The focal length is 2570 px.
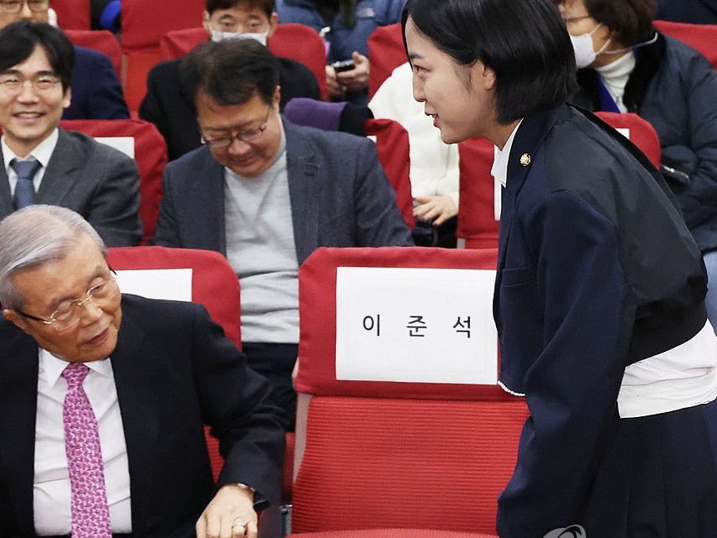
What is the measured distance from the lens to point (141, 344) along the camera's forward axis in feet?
13.4

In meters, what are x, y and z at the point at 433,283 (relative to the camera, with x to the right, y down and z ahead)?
(0.13, 0.02, 4.41)

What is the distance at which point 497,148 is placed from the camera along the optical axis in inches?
117

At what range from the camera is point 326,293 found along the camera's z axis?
4473 millimetres

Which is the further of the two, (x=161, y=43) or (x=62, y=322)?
(x=161, y=43)

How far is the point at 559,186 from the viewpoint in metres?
2.69

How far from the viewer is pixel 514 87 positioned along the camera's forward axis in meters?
2.78

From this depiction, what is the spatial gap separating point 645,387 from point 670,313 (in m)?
0.13

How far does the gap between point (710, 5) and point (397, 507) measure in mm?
3781

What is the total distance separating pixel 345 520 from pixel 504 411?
13.2 inches

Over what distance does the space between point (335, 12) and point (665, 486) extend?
5.78 m

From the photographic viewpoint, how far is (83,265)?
381 centimetres

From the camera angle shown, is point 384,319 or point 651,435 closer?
point 651,435

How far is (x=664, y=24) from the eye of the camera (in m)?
7.18

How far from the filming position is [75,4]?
9136mm

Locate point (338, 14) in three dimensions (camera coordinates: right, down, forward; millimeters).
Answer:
(-68, -843, 8530)

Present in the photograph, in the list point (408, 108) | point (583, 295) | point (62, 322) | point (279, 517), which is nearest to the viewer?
point (583, 295)

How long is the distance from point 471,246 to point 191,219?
2.17 ft

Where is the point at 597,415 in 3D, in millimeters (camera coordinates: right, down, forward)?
(250, 153, 2689)

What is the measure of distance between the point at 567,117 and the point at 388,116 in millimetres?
4119

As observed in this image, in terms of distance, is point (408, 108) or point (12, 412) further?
point (408, 108)

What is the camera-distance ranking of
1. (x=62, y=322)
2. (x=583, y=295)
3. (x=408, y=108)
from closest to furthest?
(x=583, y=295) < (x=62, y=322) < (x=408, y=108)

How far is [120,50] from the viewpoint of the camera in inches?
330
